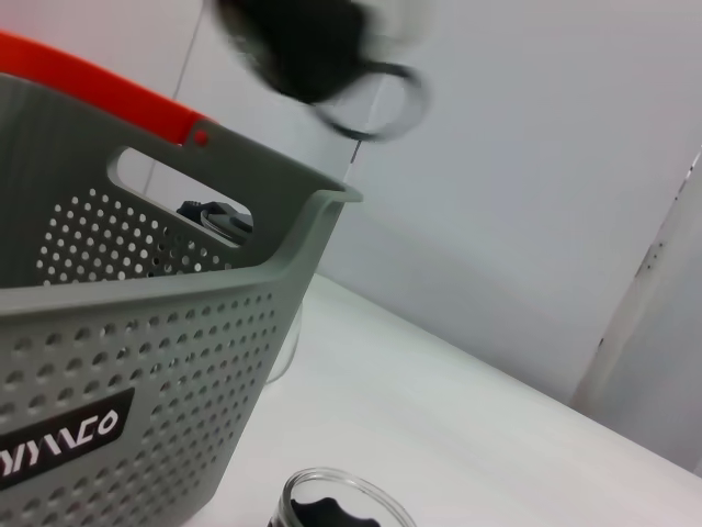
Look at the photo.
> Checking: how far is the spot at pixel (x=598, y=131) from my camera right now in cm? Round it.
84 centimeters
> The spot at pixel (x=539, y=385) — depth in cm? Round it.
89 centimeters
> Find the distance between the spot at pixel (x=577, y=506) and the camera. Give it in cm. Round it.
57 centimeters
> How far back from the lens is the spot at pixel (x=618, y=376) in cm? Round it.
87 centimeters
